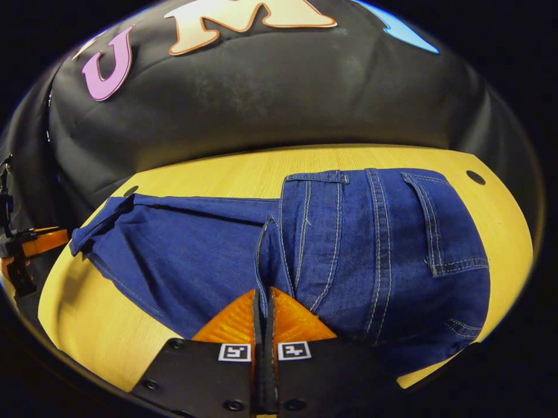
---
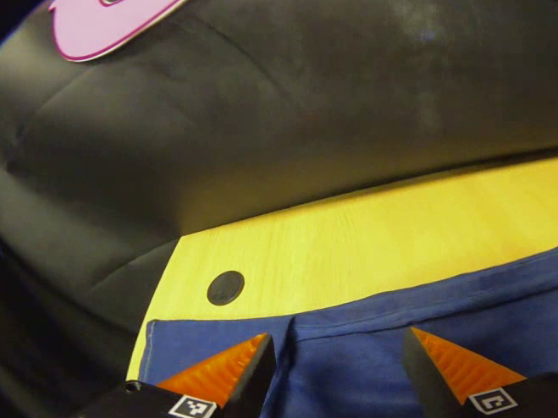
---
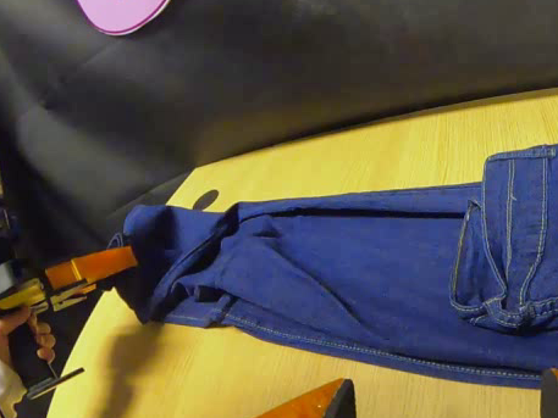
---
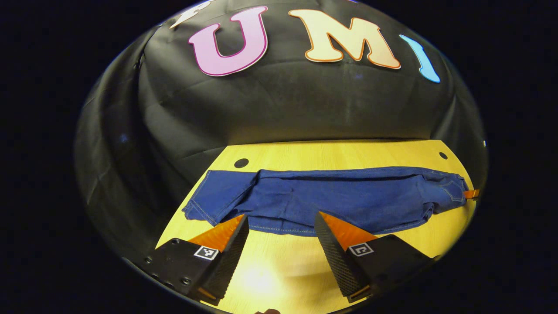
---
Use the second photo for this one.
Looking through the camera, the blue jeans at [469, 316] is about 16.2 centimeters away.
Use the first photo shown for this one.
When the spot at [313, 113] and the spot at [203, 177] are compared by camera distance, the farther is the spot at [203, 177].
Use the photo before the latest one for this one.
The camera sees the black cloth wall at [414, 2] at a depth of 38.6 centimeters.
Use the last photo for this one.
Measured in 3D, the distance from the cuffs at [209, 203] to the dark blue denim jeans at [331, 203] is 31.8 centimeters.
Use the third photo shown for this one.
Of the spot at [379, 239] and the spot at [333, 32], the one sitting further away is the spot at [333, 32].
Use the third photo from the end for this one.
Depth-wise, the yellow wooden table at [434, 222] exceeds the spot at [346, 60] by 4.7 centimeters.
